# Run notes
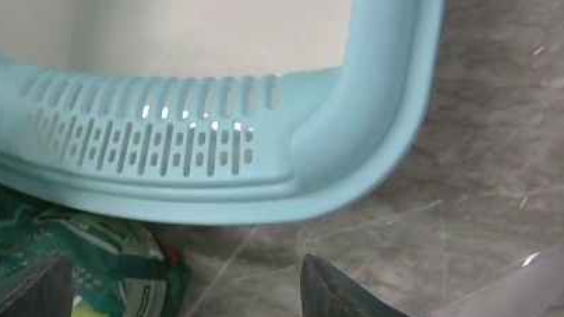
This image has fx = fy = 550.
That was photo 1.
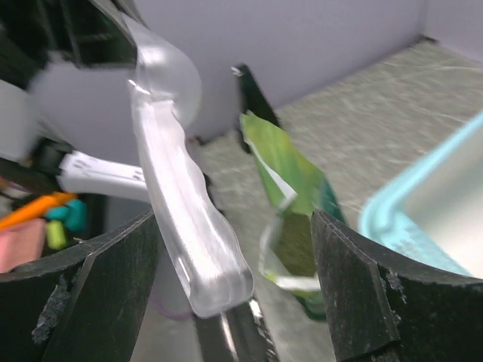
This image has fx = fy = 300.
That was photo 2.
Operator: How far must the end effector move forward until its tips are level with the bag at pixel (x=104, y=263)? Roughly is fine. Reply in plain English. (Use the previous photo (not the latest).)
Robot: Along where the gripper points, the separation between its tips and the bag at pixel (x=104, y=263) is 10 centimeters.
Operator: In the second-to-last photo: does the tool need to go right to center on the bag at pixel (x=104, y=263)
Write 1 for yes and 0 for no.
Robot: 0
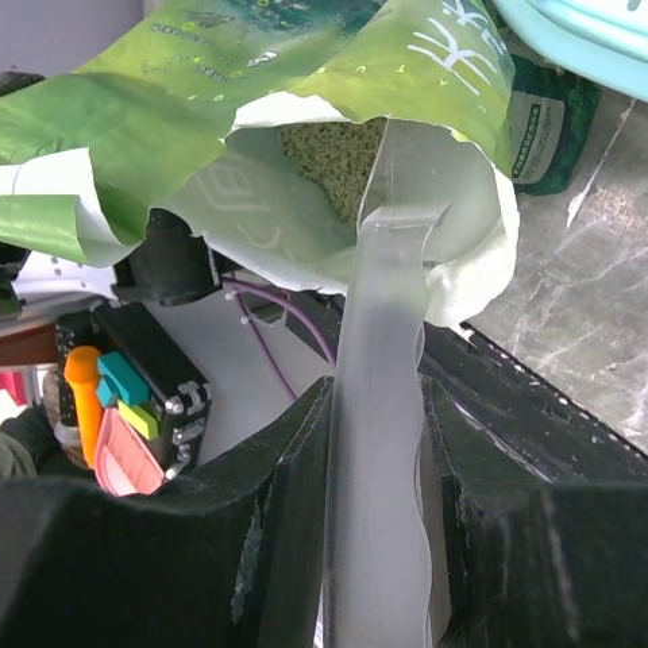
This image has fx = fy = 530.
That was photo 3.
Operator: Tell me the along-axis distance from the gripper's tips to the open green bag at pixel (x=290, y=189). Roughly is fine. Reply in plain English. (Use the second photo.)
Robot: Depth-wise, along the approach, the open green bag at pixel (x=290, y=189) lies in front of the fingers by 11 centimeters.
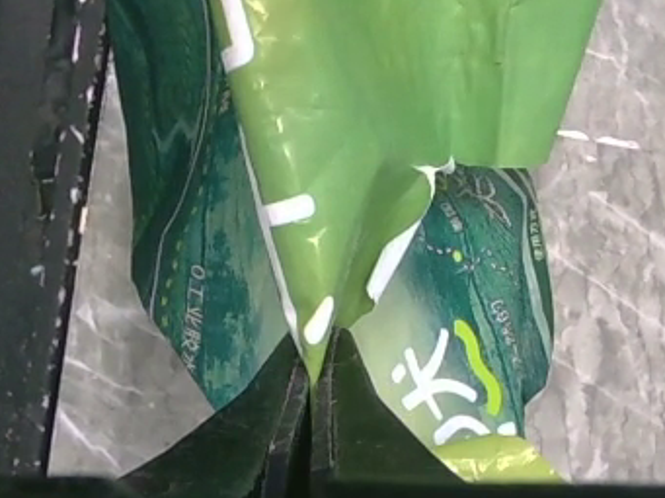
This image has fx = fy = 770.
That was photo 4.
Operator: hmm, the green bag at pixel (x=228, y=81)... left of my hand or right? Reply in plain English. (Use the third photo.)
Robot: Compared with the jaws, the green bag at pixel (x=228, y=81) is off to the left.
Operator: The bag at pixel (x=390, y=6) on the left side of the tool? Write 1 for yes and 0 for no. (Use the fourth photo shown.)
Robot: 0
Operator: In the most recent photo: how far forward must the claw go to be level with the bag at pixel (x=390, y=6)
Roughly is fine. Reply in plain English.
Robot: Ignoring sideways offset, the bag at pixel (x=390, y=6) is ahead of the fingertips along the approach axis by 4 centimeters.
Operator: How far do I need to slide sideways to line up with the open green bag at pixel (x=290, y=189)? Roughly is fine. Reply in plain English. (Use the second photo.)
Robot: I need to move sideways to line up with the open green bag at pixel (x=290, y=189), and the move is 5 centimeters right.
